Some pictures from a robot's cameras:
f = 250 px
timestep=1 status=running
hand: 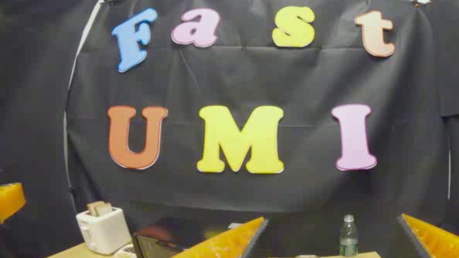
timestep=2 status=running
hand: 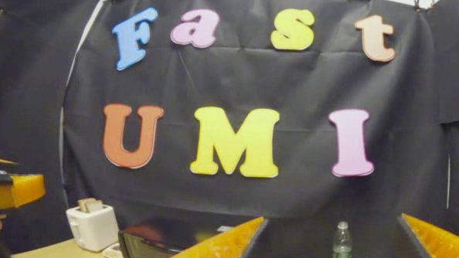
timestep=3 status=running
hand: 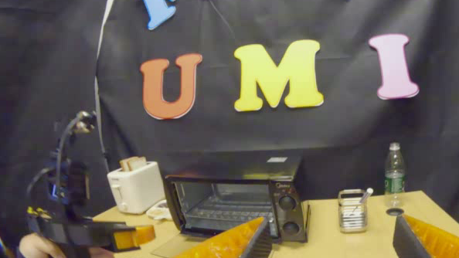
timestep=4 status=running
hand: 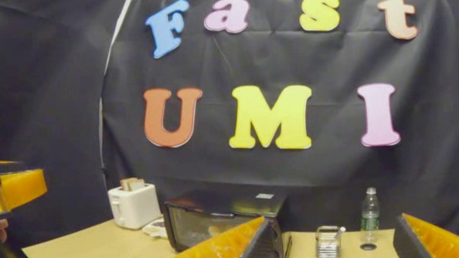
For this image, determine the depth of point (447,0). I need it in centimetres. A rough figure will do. 80 centimeters.
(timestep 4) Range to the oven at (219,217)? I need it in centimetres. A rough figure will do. 63 centimeters.
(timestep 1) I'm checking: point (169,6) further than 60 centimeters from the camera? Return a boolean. True
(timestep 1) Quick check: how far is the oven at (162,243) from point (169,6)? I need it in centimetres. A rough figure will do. 116 centimeters.
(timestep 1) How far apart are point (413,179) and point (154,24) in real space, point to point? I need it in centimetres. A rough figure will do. 147 centimeters.
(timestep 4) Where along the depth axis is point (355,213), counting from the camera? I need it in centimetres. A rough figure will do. 88 centimeters.
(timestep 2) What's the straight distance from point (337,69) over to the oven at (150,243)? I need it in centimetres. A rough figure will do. 102 centimeters.
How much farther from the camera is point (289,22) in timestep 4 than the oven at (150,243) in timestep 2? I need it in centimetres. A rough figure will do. 52 centimeters.
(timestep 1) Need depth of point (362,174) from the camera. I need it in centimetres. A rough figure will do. 89 centimeters.
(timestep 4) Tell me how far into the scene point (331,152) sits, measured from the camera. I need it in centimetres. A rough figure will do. 95 centimeters.
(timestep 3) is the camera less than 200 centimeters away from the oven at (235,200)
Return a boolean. True
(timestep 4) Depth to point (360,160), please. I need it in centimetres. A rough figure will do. 90 centimeters.
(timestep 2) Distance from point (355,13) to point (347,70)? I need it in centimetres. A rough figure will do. 41 centimeters.
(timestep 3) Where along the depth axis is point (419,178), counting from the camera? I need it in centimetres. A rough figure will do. 75 centimeters.
